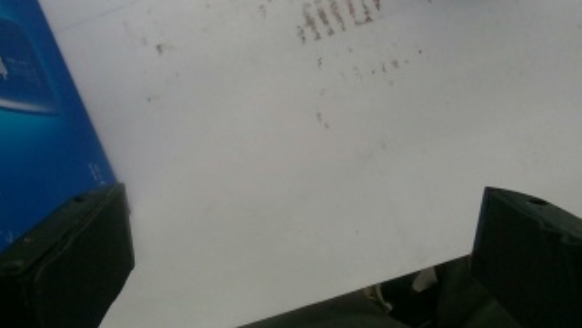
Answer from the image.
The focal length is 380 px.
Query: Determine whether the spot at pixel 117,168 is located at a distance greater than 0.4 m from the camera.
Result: no
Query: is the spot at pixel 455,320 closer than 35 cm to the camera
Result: no
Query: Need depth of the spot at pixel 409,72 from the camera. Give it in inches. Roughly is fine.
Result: approx. 13 in
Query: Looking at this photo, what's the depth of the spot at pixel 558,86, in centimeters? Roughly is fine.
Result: approx. 34 cm
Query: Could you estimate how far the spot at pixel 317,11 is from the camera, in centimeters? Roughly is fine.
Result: approx. 32 cm
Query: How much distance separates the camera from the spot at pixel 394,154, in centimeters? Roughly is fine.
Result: approx. 34 cm
